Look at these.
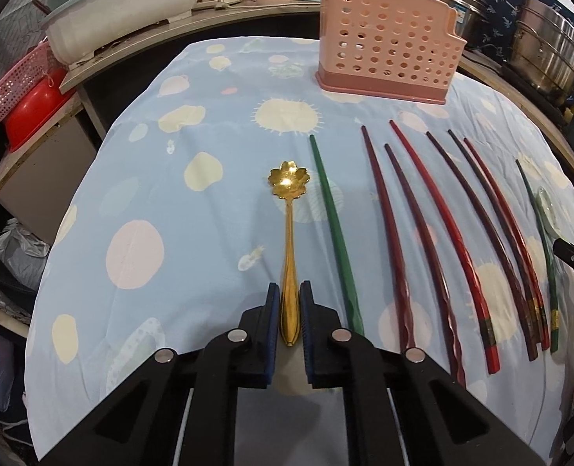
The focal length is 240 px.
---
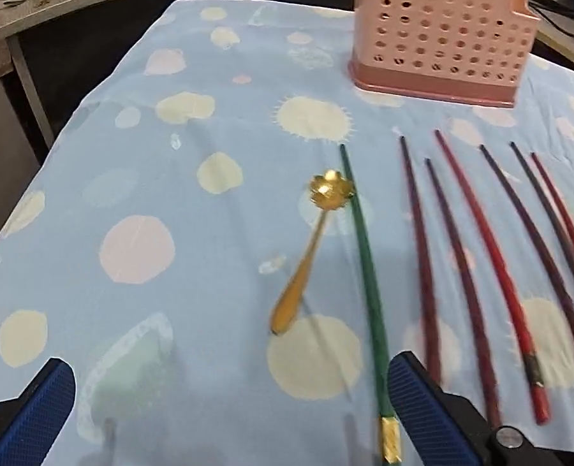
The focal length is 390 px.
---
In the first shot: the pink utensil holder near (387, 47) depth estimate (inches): 7.5
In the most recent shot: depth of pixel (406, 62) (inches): 13.3
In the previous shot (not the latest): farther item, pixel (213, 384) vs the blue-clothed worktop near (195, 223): blue-clothed worktop near (195, 223)
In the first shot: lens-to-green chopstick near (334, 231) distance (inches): 5.8
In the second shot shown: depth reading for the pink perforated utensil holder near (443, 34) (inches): 12.1
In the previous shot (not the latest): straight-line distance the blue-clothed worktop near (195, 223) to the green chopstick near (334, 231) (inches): 3.5
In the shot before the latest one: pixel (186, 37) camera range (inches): 14.0
